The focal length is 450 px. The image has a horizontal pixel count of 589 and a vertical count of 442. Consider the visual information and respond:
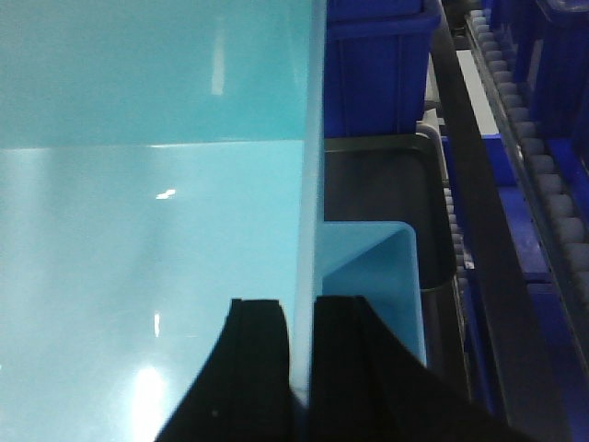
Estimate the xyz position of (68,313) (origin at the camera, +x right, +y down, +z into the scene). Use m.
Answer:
(-0.107, 0.051, 0.217)

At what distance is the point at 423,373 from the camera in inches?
3.20

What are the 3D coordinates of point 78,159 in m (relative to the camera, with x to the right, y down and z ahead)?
(-0.113, -0.024, 0.240)

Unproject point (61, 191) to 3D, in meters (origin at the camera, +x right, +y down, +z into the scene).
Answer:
(-0.118, -0.008, 0.234)

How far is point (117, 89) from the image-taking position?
0.771 feet

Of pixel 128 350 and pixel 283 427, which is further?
pixel 128 350

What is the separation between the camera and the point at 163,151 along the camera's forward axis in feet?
0.792

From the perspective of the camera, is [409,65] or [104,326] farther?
[409,65]

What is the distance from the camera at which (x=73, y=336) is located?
8.47 inches

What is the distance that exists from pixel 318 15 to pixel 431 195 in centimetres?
38.9

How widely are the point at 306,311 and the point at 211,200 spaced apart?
0.131 metres

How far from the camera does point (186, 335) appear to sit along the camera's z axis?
0.217 m

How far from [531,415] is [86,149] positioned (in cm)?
35.4

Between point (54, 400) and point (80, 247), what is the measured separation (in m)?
0.070

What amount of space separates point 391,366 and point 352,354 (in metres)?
0.010

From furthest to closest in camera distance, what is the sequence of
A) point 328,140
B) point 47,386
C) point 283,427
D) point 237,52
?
point 328,140 > point 237,52 > point 47,386 > point 283,427

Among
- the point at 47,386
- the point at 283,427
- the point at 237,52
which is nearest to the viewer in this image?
the point at 283,427

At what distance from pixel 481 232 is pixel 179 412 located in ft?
1.406

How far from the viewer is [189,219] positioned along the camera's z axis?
8.76 inches

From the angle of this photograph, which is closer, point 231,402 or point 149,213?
point 231,402

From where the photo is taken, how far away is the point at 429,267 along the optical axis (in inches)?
18.18

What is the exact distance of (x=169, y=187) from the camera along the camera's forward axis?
23.0 centimetres

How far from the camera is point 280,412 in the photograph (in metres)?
0.077
